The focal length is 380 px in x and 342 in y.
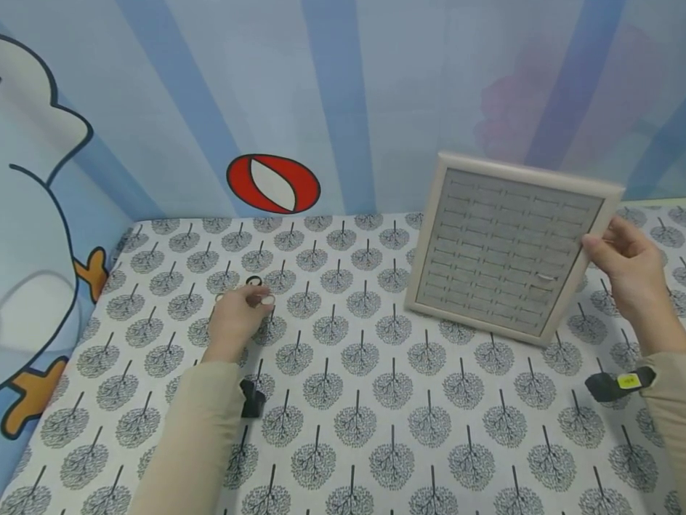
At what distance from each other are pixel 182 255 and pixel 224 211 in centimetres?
10.7

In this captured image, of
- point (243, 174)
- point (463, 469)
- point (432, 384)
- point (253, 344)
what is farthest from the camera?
point (243, 174)

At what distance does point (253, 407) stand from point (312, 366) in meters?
0.087

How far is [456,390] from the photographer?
45.4 cm

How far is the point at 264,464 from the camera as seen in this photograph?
1.420ft

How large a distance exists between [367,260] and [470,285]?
0.608 feet

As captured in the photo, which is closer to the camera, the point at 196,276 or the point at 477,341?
the point at 477,341

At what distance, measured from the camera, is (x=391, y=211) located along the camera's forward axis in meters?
0.655

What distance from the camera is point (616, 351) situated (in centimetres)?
45.3

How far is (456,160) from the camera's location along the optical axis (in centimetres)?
40.2

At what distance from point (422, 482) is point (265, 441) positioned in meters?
0.185

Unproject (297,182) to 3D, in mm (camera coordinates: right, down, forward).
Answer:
(-68, -129, 595)

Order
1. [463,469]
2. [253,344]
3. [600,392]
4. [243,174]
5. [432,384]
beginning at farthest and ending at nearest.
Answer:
[243,174], [253,344], [432,384], [463,469], [600,392]

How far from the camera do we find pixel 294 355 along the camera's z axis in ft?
1.675

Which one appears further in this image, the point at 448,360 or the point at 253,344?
the point at 253,344

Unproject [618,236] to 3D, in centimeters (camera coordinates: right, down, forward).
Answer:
(31.1, -2.7, 39.0)

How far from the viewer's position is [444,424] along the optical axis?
0.432 metres

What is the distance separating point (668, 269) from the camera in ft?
1.691

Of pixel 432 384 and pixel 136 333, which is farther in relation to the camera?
pixel 136 333

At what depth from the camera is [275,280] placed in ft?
1.942

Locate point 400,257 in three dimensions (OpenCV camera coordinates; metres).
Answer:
(0.093, 0.000, 0.590)

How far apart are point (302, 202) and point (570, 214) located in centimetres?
40.3

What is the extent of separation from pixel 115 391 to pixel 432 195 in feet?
1.575
